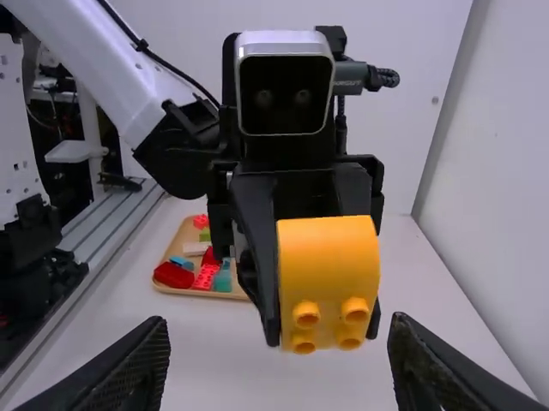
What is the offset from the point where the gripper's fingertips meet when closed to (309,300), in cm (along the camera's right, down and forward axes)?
(1.0, -0.5, 1.3)

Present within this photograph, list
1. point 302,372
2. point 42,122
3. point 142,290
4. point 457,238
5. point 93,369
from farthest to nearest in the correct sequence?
point 42,122 > point 457,238 > point 142,290 > point 302,372 > point 93,369

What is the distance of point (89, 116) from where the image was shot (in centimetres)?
101.5

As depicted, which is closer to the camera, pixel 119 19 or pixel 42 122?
pixel 119 19

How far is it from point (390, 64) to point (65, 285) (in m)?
0.767

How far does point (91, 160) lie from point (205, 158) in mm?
1027

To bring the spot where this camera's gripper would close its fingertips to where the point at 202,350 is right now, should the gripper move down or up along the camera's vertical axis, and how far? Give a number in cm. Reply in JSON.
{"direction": "down", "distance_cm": 16.5}

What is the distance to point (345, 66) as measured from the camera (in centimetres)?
15.6

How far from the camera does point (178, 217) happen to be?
0.807 meters

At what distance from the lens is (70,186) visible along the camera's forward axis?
1952 mm

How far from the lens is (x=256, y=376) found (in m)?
0.445

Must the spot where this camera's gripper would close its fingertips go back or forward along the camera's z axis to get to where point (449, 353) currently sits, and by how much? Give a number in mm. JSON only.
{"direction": "back", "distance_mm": 27}

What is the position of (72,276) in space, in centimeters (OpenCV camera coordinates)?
(-31.4, 10.3, 51.6)

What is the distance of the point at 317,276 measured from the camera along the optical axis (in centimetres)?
10.5

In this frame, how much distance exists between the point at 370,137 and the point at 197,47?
17.97 inches

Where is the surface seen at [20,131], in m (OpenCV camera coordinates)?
(-0.268, -0.082, 0.349)

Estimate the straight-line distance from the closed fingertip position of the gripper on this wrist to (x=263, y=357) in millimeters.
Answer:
417

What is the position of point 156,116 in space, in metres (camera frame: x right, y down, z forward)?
(-0.090, -0.070, 0.254)

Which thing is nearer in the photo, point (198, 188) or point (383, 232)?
point (198, 188)

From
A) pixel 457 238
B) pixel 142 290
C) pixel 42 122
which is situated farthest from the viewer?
pixel 42 122

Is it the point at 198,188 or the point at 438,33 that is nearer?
the point at 198,188

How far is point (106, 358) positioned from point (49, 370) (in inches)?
18.63

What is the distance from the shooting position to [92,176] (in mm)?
1117

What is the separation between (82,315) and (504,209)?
72.0cm

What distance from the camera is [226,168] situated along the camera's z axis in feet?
0.619

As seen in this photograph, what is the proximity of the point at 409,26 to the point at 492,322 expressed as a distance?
24.34 inches

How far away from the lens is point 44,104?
1.662m
